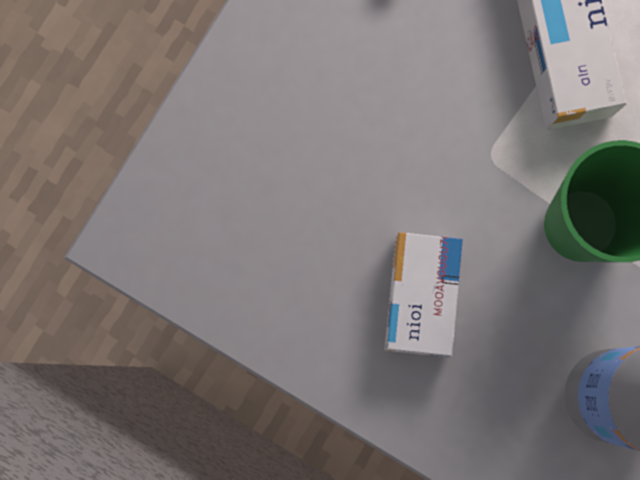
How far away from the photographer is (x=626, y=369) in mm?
613

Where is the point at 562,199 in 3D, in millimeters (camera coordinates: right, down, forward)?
(137, -23, 653)

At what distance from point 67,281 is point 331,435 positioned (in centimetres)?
40.1

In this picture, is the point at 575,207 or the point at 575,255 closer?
the point at 575,255

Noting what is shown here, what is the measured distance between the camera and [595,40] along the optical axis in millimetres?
732

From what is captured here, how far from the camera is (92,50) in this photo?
5.112 ft

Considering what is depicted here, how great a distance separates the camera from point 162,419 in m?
1.028

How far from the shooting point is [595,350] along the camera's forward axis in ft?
2.458

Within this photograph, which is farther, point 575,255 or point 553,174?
point 553,174

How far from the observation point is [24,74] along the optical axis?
61.20 inches

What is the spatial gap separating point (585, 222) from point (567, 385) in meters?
0.107

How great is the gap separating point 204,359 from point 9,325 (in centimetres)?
26.0

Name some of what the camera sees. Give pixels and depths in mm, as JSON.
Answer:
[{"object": "box", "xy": [423, 294], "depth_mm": 722}]

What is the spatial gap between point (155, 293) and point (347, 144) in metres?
0.160

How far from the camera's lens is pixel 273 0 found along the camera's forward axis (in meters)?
0.776

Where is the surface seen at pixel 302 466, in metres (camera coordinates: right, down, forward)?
(-0.021, 0.274, 1.399)

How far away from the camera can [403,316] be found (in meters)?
0.720
